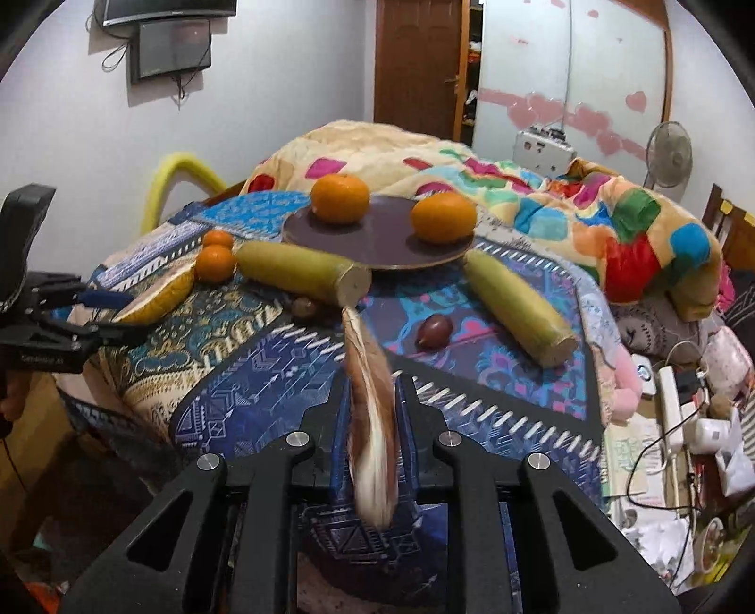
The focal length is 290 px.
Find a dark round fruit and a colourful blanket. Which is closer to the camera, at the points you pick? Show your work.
Dark round fruit: at (433, 335), depth ≈ 18.1 cm
Colourful blanket: at (596, 226), depth ≈ 45.8 cm
Comparison: 18.1 < 45.8
Closer: dark round fruit
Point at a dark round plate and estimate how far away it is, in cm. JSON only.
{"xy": [381, 242], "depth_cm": 28.7}
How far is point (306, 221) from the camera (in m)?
0.31
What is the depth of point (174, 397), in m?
0.14
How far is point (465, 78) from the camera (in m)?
1.41
